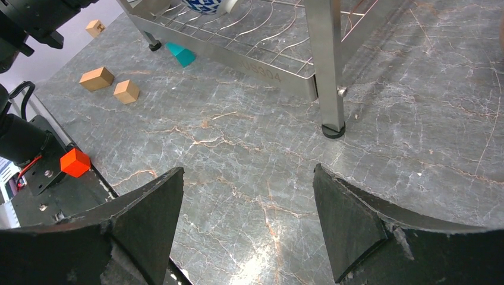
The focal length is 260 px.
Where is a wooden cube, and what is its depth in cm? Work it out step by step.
Position in the image: (97, 79)
Edges: (82, 84), (111, 74)
Size in pixels = √((111 − 82)² + (84 − 74)²) = 31 px
Physical size ≈ 5.5 cm
Depth = focal length × physical size / size in pixels = 260 × 5.5 / 31 = 46.1 cm
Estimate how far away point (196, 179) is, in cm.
29.1
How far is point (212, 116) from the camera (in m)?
0.33
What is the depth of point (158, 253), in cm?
10.6
